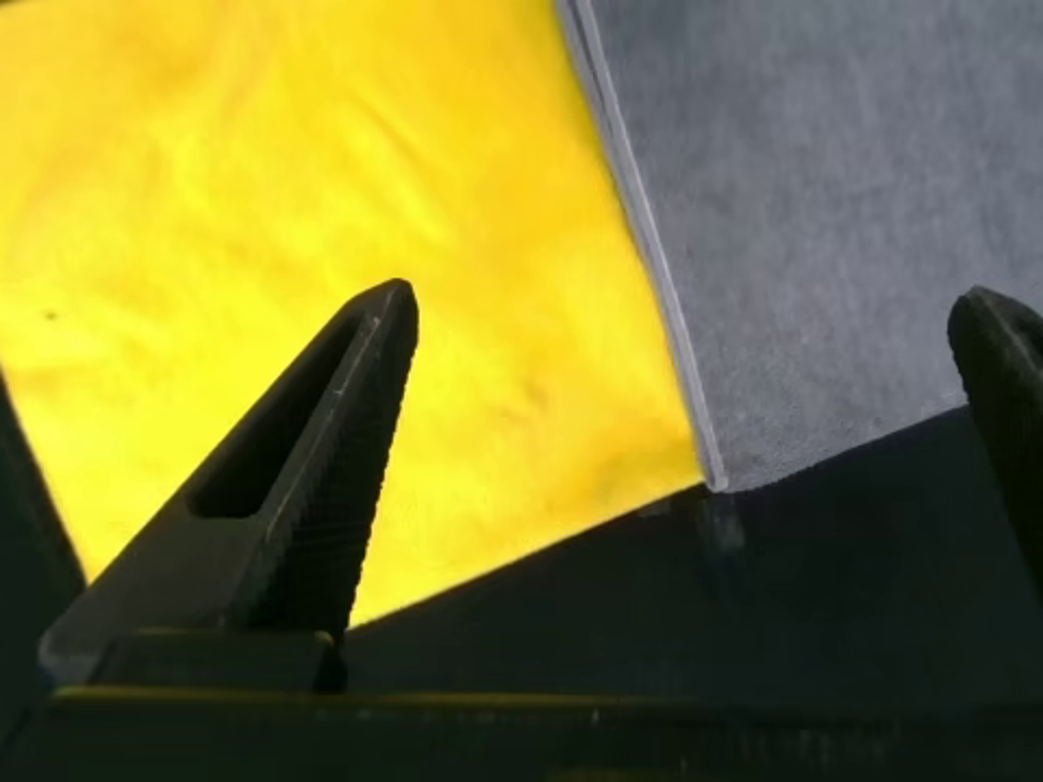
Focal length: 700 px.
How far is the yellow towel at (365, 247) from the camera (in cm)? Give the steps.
Actual span ≈ 24.9 cm
Edge pixels: (5, 372), (603, 166)
Span in pixels = √((603 - 5)² + (372 - 166)²) = 632 px
Distance from the camera = focal length · actual span / span in pixels = 700 · 24.9 / 632 = 27.6 cm
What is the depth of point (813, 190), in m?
0.317
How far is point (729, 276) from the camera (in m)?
0.307
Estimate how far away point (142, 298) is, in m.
0.275
